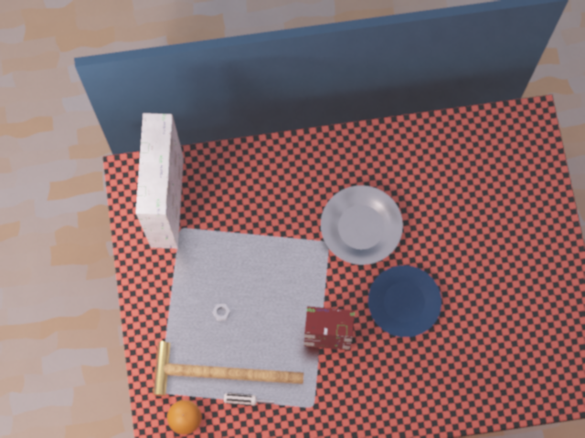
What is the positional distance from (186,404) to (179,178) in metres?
0.483

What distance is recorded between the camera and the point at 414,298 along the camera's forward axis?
272.7 centimetres

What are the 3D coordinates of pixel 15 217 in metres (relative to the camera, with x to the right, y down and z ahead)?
(-0.735, -0.004, 3.420)

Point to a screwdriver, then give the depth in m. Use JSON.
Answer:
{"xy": [243, 399], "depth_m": 2.652}

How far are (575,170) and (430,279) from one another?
0.904 meters

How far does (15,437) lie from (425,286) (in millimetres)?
1197

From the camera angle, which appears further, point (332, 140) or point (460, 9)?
point (332, 140)

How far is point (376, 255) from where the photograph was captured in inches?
107.82

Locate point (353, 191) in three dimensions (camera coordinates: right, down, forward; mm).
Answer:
(131, -60, 2774)

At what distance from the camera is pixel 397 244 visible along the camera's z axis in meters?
2.739

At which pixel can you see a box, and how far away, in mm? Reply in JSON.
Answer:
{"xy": [328, 328], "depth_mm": 2550}

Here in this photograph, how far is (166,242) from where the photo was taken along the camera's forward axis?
8.887 ft

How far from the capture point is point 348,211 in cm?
277.8

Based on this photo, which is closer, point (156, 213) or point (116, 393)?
point (156, 213)

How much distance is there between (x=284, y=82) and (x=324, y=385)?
2.245 ft

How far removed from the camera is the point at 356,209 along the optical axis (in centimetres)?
277.9

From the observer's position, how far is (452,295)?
2.733 meters

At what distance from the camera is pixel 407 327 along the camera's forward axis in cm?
270.5

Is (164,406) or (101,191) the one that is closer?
(164,406)
